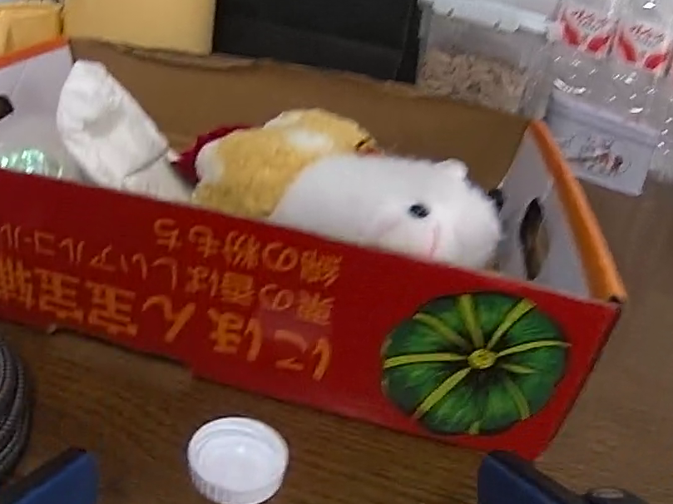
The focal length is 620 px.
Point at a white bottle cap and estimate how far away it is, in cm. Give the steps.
Location: (238, 459)
Opposite edges: (187, 462), (289, 462)
Size in the image = 289 - 187 = 102 px
True size: about 3.1 cm
Distance from the camera = focal length * true size / size in the image = 620 * 3.1 / 102 = 18.8 cm
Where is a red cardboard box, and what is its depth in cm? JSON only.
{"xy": [208, 283], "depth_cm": 19.6}
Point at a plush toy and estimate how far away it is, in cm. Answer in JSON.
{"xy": [374, 192], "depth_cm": 20.9}
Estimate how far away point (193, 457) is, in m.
0.18
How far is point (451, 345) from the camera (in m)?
0.19
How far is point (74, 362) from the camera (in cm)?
22.2
